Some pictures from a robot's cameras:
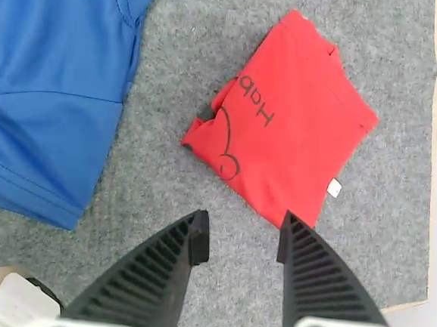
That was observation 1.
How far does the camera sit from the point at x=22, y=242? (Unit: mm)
about 242 millimetres
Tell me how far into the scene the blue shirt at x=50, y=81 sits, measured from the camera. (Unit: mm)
about 247 millimetres
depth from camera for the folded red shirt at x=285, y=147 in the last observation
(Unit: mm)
about 303 millimetres
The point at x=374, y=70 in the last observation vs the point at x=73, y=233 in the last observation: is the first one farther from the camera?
yes
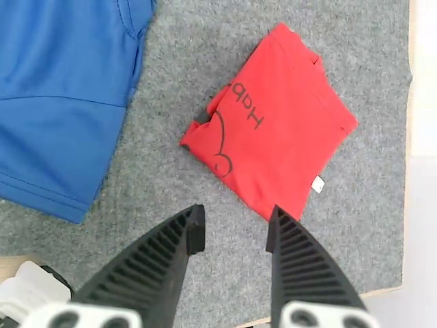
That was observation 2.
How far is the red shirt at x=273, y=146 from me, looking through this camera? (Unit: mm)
about 305 millimetres
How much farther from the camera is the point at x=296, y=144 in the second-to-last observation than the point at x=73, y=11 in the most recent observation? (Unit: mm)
64 millimetres
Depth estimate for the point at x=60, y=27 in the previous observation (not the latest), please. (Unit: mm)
about 249 millimetres
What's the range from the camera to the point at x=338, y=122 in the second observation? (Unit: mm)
about 334 millimetres
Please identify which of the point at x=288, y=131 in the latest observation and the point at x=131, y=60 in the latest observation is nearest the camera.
the point at x=131, y=60 in the latest observation
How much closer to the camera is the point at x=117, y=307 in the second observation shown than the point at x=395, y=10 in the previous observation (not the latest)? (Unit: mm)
308 millimetres
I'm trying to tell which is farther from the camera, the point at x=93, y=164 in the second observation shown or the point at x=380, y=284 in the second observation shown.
the point at x=380, y=284 in the second observation shown
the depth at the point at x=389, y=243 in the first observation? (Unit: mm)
about 396 millimetres
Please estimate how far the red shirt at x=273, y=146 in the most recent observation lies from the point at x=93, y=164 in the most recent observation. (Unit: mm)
about 165 millimetres
